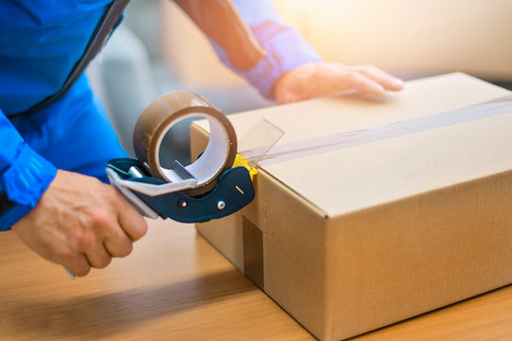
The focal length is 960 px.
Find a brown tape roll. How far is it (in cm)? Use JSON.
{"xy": [172, 116], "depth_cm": 91.4}
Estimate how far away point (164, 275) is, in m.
1.051
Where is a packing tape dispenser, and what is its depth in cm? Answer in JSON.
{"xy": [193, 180], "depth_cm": 93.6}
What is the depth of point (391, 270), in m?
0.929
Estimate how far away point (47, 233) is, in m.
0.927
